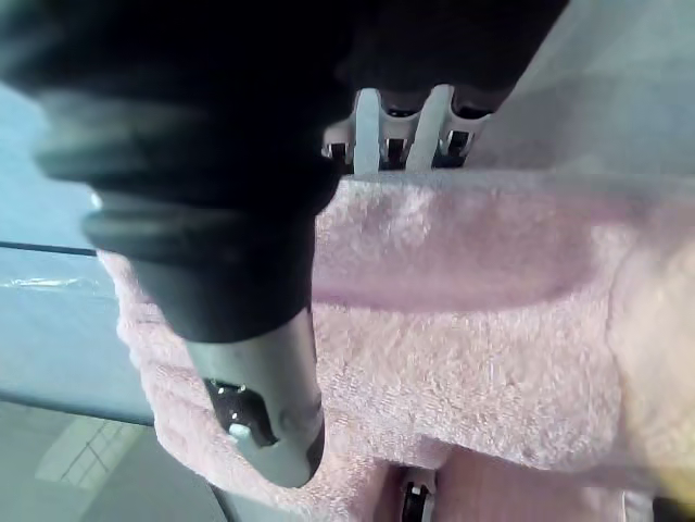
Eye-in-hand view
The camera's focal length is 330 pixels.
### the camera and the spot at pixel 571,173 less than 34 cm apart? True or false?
True.

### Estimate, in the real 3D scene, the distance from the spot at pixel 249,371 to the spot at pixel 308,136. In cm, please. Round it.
~4 cm

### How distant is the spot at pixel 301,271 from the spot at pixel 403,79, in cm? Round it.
About 4 cm, straight-line.

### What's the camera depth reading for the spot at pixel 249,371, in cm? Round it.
I'd say 6 cm.

